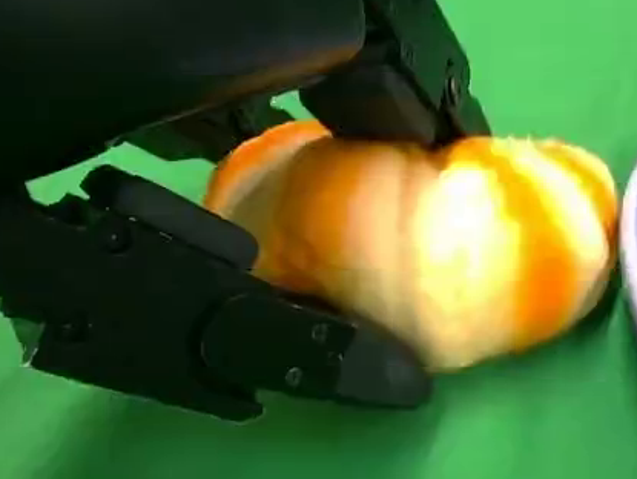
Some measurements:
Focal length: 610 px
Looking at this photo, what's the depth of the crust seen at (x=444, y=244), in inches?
4.6 inches
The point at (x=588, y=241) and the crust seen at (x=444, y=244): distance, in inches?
1.4 inches
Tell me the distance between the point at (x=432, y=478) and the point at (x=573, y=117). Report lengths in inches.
6.0 inches
